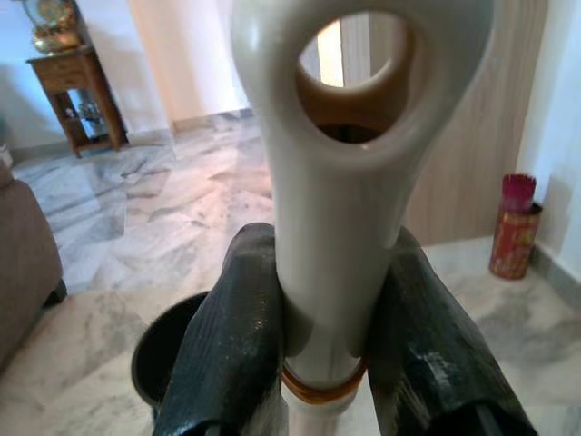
<question>What is the true 3D distance from the glossy cream brush handle seen at <339, 182> to point <485, 303> (inches)?</question>
<answer>44.4 in.</answer>
<question>What is the true 3D distance from point <319, 380> to point <285, 348> (inches)?</question>
<answer>0.7 in.</answer>
<question>What is the true 3D distance from point <106, 412> to point <530, 291> (inches)?</question>
<answer>46.2 in.</answer>
<question>What is the true 3D distance from point <445, 21> to point <508, 241> (inches)?</question>
<answer>44.4 in.</answer>
<question>How far off is the glossy cream brush handle seen at <339, 182> from whoever took this picture (inches)?</question>
<answer>2.5 in.</answer>
<question>Please identify which of point <445, 21> and point <106, 412> is nearest the camera.</question>
<answer>Point <445, 21>.</answer>
<question>Depth comparison between point <319, 380> and point <530, 291>: which is farther?</question>
<answer>Point <530, 291>.</answer>
<question>Which one's nearer, point <508, 241> or point <285, 348>?</question>
<answer>Point <285, 348>.</answer>
